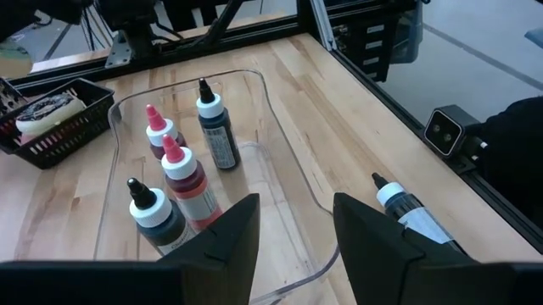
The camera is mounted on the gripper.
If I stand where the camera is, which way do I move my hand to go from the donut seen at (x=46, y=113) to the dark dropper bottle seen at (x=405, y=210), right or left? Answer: Right.
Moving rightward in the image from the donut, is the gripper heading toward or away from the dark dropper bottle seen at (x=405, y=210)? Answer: Toward.
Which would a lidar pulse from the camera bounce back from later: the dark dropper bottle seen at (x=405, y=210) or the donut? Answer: The donut.
